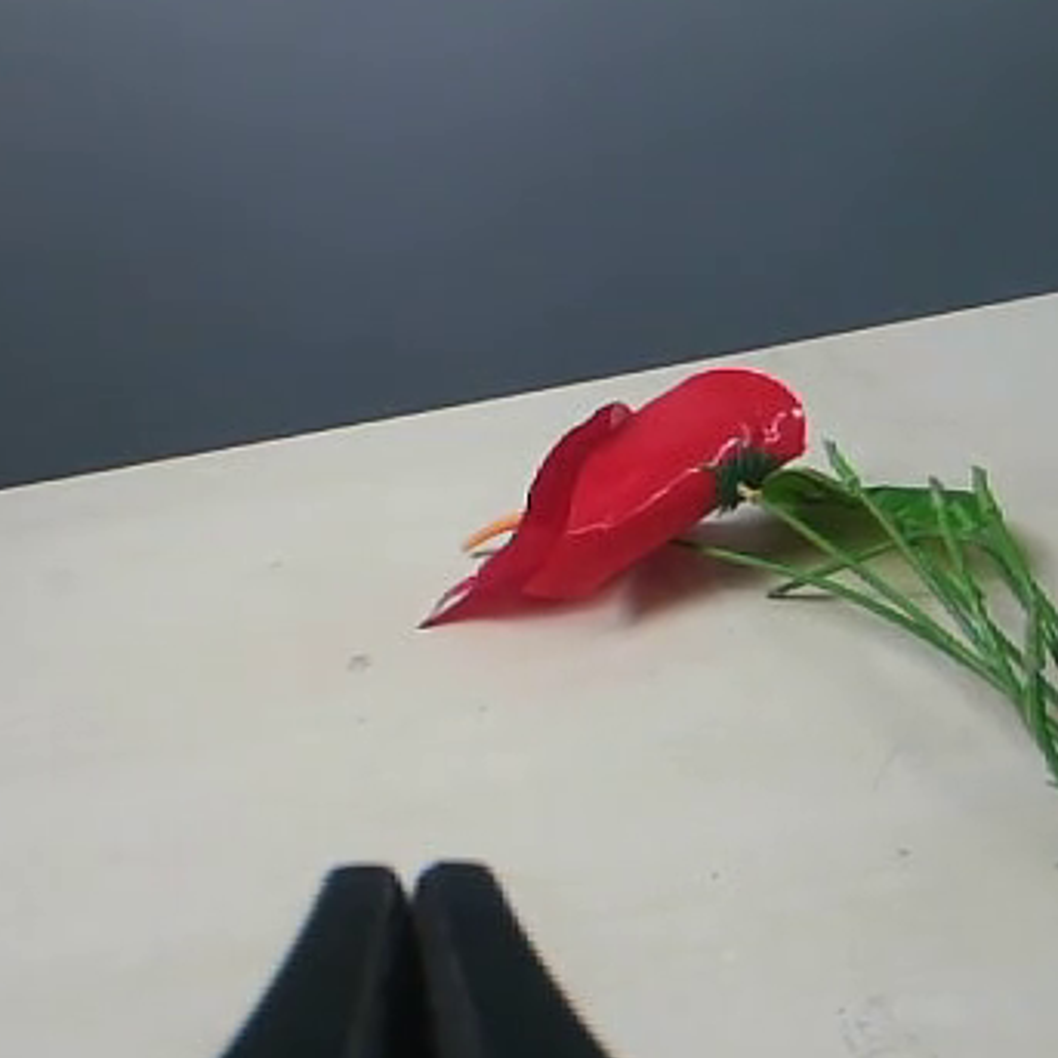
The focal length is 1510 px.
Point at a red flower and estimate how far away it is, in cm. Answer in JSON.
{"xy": [646, 479], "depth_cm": 53.6}
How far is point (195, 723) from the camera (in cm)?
52.7
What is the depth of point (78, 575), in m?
0.64
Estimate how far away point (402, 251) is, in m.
1.04
